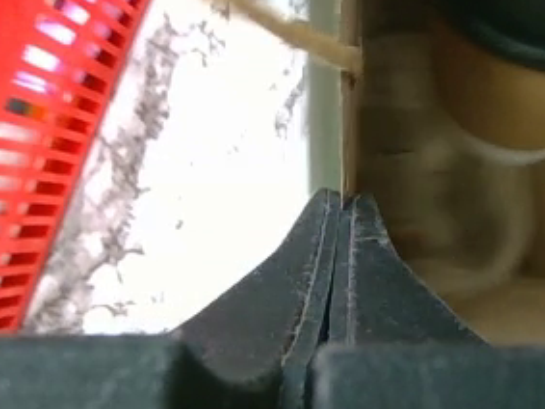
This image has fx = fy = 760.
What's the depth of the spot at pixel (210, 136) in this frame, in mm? I'd estimate 507mm.
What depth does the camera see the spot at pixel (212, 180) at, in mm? 504mm or so.
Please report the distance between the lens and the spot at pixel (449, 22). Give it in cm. The camera is 21.0cm from the spot at pixel (449, 22).
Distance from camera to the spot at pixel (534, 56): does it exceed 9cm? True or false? True.
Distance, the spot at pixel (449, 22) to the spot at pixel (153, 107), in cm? They're about 34.1cm apart.
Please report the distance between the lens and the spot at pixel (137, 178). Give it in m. The depth is 0.524m.
